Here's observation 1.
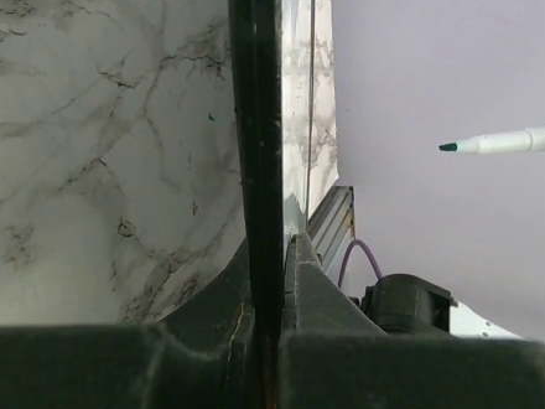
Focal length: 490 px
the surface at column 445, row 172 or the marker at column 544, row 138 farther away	the surface at column 445, row 172
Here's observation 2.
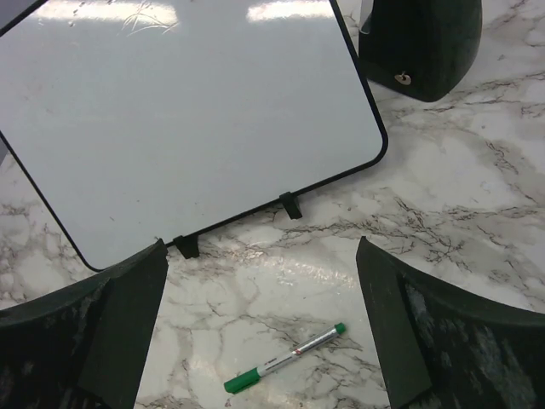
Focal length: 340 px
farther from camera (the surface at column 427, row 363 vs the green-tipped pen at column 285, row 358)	the green-tipped pen at column 285, row 358
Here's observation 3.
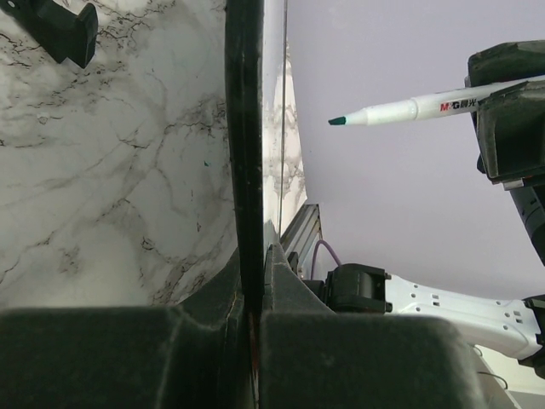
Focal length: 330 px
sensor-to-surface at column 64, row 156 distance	176 millimetres
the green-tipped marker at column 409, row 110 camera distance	135 millimetres
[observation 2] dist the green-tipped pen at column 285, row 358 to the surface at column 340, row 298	82 millimetres
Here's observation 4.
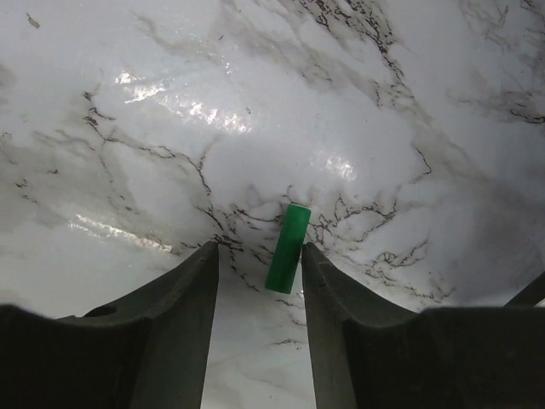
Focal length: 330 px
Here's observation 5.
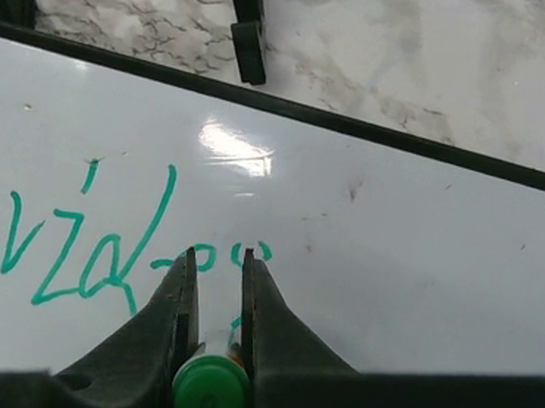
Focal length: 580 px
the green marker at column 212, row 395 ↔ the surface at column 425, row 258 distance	126 millimetres
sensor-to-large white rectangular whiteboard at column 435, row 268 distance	192 millimetres
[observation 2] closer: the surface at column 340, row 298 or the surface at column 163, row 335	the surface at column 340, row 298
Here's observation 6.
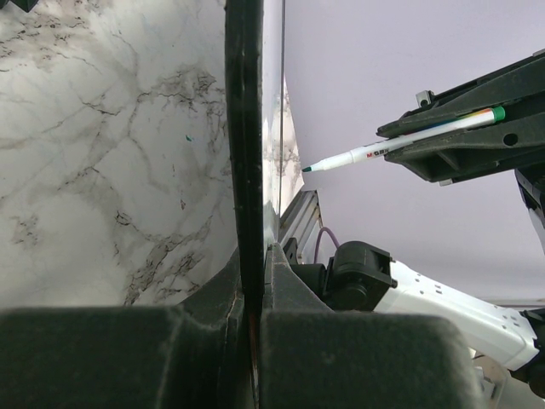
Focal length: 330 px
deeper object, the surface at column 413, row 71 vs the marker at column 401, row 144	the surface at column 413, row 71
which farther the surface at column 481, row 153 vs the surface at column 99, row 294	the surface at column 481, row 153
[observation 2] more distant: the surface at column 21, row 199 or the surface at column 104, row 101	the surface at column 21, row 199
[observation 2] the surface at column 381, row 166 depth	367 millimetres
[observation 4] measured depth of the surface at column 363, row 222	162 millimetres
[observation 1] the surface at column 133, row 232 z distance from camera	243 millimetres
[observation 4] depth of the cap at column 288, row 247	150 millimetres
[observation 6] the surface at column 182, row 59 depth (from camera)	298 millimetres
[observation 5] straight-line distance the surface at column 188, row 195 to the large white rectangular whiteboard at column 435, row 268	85 millimetres
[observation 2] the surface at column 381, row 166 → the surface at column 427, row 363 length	303 millimetres
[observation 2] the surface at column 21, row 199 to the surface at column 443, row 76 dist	732 millimetres
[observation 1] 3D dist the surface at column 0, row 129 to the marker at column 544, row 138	200 millimetres
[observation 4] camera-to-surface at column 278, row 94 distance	147 millimetres
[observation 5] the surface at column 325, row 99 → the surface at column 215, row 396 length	242 millimetres
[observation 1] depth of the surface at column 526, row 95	626 millimetres
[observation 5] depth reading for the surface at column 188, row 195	196 millimetres
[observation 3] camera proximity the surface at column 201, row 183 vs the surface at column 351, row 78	the surface at column 201, row 183
